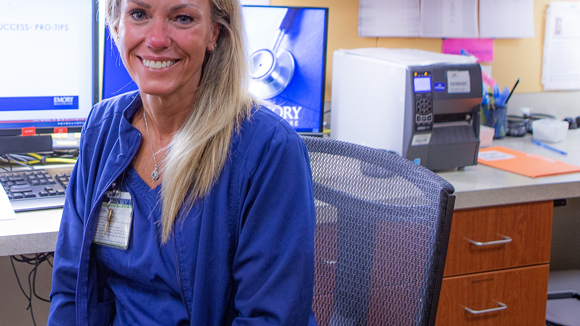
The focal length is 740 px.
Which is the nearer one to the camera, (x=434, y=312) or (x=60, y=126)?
(x=434, y=312)

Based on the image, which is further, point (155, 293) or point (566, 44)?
point (566, 44)

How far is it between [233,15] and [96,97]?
0.83 m

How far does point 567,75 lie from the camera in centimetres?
301

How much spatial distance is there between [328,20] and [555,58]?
109 cm

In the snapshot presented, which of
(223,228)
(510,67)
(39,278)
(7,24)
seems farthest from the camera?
(510,67)

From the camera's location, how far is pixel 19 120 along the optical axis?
189cm

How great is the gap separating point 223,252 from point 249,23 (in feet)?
3.86

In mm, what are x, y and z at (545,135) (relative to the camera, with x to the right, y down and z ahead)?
(855, -95, 2592)

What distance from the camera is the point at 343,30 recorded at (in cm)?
259

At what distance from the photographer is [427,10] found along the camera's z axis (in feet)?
8.78

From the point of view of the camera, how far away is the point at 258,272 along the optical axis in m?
1.12

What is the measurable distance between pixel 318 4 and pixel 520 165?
84 centimetres

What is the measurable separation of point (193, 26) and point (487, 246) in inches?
43.7

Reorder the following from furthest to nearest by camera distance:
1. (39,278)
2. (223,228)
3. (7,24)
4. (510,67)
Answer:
1. (510,67)
2. (39,278)
3. (7,24)
4. (223,228)

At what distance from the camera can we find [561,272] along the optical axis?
2.69 meters

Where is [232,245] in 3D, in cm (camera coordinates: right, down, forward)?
(-9, 13, 117)

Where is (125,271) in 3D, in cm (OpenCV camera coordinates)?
(-27, 18, 122)

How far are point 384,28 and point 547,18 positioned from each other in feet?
2.31

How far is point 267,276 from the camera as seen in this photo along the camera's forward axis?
112 centimetres

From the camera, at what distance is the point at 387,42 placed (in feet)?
8.74

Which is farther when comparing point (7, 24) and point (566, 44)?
point (566, 44)

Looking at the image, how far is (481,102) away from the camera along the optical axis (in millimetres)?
2163
